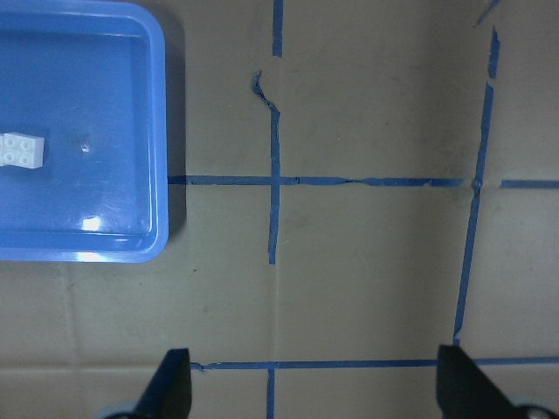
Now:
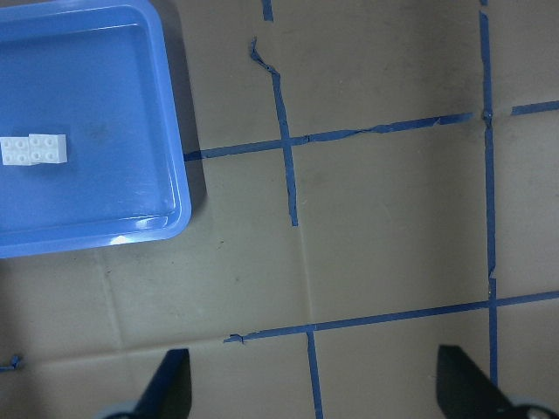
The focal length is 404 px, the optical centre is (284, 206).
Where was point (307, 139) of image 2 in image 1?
[298, 180]
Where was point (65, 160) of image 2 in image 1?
[40, 165]
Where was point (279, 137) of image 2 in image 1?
[268, 174]
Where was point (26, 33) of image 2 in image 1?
[16, 26]
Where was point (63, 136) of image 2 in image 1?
[41, 140]
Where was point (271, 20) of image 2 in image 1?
[279, 56]
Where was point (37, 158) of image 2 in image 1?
[9, 160]
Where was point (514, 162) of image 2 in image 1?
[495, 232]
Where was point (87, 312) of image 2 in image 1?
[43, 323]
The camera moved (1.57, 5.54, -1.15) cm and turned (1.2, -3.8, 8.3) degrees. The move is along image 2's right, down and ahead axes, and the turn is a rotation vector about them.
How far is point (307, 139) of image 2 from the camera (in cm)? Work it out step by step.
Same point in image 1: (298, 180)
Lens distortion: small
With the camera's turn undone = (298, 180) rotated by (-1.2, 3.8, -8.3) degrees = (321, 185)
Shift in y = 185 − 139 = 46 px
Pixels from centre = 185 − 206 = -21 px
Depth = (focal length × move down − pixels from centre × move ahead) / shift = (404 × 5.54 − (-21) × (-1.15)) / 46 = (2238.16 − 24.15) / 46 = 2214.01 / 46 = 48.1 cm
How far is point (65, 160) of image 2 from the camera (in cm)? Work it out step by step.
Same point in image 1: (40, 165)
Lens distortion: small
With the camera's turn undone = (40, 165) rotated by (-1.2, 3.8, -8.3) degrees = (73, 207)
Shift in y = 207 − 160 = 47 px
Pixels from centre = 207 − 206 = 1 px
Depth = (focal length × move down − pixels from centre × move ahead) / shift = (404 × 5.54 − 1 × (-1.15)) / 47 = (2238.16 − (-1.15)) / 47 = 2239.31 / 47 = 47.6 cm
